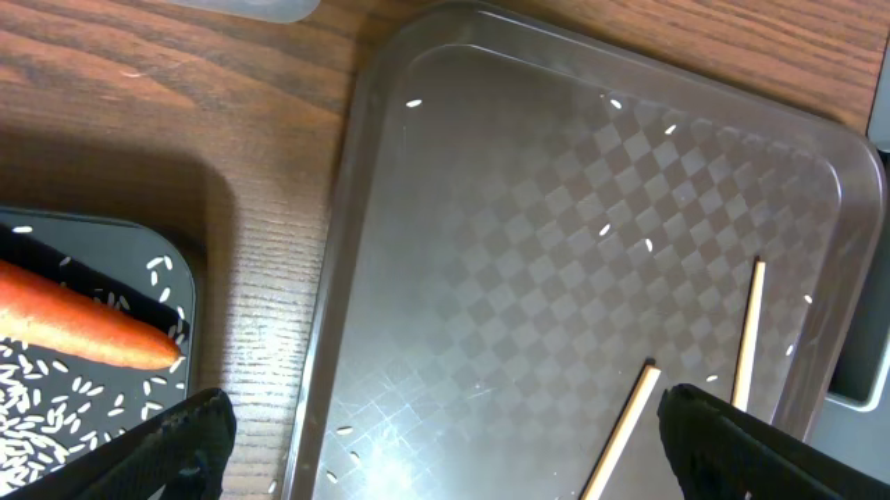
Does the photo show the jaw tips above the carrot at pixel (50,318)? No.
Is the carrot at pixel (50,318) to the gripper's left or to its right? Left for the carrot at pixel (50,318).
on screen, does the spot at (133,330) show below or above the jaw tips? The spot at (133,330) appears above the jaw tips in the image.
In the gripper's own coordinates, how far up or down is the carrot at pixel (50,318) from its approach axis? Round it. Shift 1 in down.
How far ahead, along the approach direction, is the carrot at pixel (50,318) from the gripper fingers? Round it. Around 3 in to go.
